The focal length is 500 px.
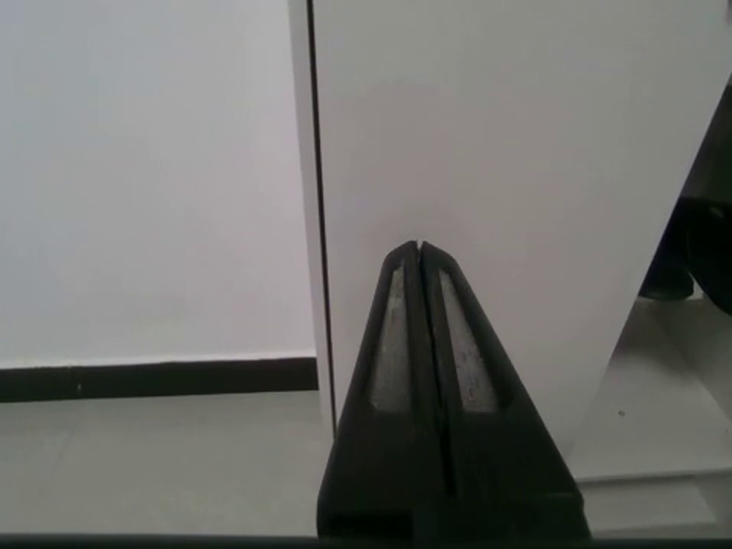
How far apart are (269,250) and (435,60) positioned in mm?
397

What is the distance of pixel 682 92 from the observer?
0.260 m

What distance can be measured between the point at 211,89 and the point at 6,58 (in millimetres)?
178

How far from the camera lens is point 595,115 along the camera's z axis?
0.262 m

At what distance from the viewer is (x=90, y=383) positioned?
700mm

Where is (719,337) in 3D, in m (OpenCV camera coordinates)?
(0.406, 0.073, 0.566)

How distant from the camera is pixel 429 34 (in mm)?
229

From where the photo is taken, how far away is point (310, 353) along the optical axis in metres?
0.700

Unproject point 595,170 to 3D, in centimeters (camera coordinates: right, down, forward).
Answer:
(13.0, -5.9, 28.2)

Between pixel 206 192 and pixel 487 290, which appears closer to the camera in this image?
pixel 487 290

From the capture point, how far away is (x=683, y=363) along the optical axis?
2.035 ft

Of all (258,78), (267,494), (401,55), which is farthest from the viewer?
(267,494)

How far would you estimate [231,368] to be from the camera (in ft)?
2.303

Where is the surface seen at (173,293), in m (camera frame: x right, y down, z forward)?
(-0.240, 0.023, 0.630)

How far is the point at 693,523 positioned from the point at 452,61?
63.8 cm

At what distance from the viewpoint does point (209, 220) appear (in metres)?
0.569

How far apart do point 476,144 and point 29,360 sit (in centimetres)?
68.3

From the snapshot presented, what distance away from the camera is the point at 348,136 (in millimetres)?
251

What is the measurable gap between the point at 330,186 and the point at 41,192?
0.427 m

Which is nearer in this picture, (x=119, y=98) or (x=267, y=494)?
(x=119, y=98)

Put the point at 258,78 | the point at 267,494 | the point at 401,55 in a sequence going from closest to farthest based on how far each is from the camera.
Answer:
the point at 401,55 → the point at 258,78 → the point at 267,494

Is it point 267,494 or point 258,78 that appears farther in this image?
point 267,494

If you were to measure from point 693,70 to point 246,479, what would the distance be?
61.8 centimetres
